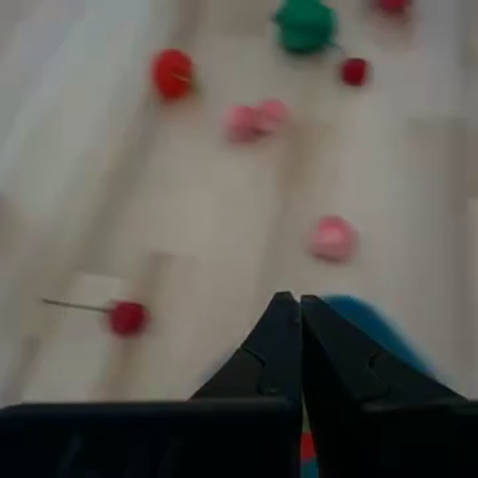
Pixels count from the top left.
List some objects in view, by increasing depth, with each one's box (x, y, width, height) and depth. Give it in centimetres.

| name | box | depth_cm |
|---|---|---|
| red cherry | [106, 301, 43, 35] | 28.0 |
| pink ball | [309, 215, 47, 47] | 28.9 |
| pink ball | [224, 105, 34, 37] | 33.6 |
| pink ball | [256, 98, 32, 35] | 34.3 |
| red cherry | [153, 49, 41, 52] | 36.3 |
| red cherry | [341, 57, 27, 29] | 36.9 |

